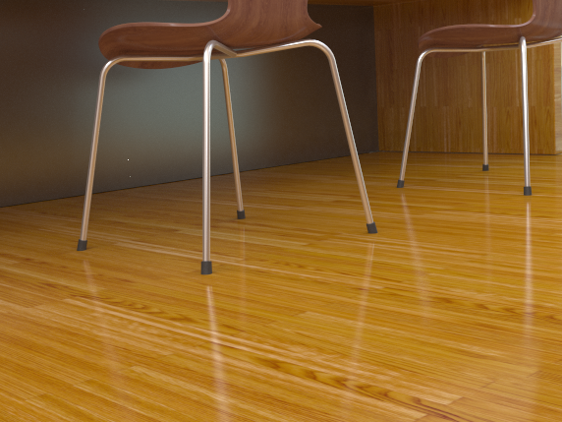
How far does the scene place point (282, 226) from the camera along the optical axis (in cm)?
176

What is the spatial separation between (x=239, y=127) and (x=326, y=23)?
57 centimetres

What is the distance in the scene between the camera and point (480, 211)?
1825 millimetres

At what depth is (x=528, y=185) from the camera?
203cm

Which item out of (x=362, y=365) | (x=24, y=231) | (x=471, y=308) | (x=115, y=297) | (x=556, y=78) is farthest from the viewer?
(x=556, y=78)

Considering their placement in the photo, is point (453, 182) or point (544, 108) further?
point (544, 108)

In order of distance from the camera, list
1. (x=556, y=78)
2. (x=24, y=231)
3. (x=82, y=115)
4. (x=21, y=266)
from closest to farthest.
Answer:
(x=21, y=266)
(x=24, y=231)
(x=82, y=115)
(x=556, y=78)

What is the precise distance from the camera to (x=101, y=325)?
1.08 metres

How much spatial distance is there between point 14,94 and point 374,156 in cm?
140

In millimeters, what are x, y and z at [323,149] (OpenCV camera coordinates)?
(155, -226, 3189)

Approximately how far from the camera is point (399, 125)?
10.9 ft

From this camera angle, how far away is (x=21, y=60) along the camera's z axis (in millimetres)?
2301

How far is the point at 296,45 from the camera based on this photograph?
1.56 m

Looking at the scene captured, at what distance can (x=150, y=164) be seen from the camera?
2.63m

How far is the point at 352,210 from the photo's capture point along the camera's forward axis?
1.94 m

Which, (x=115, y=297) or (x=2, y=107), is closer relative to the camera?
(x=115, y=297)

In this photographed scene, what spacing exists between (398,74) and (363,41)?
182mm

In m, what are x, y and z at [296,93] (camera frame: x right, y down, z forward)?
(0.05, -0.41, 3.07)

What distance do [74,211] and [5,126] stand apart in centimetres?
34

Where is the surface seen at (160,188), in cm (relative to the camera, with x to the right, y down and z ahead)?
(-35, -7, 255)

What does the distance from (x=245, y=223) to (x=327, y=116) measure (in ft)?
4.73

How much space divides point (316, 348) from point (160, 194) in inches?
59.5

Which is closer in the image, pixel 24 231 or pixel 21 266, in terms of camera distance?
pixel 21 266
